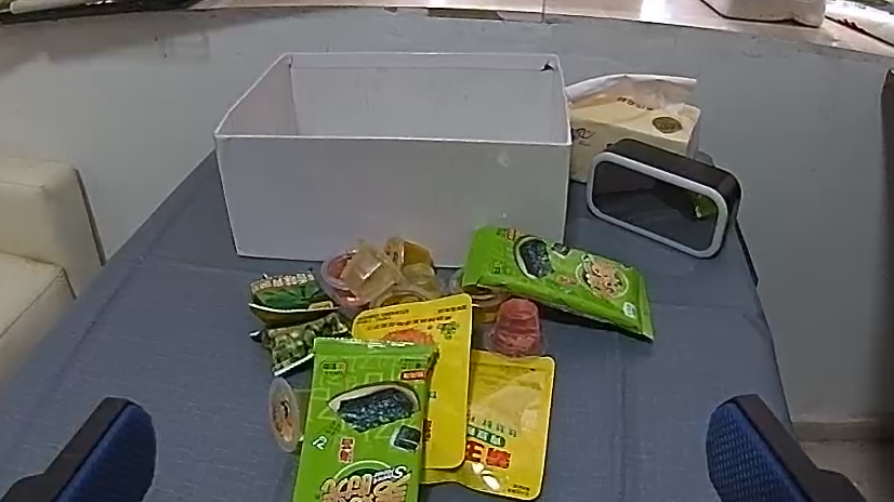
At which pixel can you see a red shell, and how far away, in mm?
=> I don't see any red shell in this image.
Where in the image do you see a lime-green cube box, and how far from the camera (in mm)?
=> I don't see a lime-green cube box.
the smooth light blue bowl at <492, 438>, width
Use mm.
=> I don't see any smooth light blue bowl in this image.
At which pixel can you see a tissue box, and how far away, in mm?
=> <636, 120>, 627mm
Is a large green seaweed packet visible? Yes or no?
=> Yes.
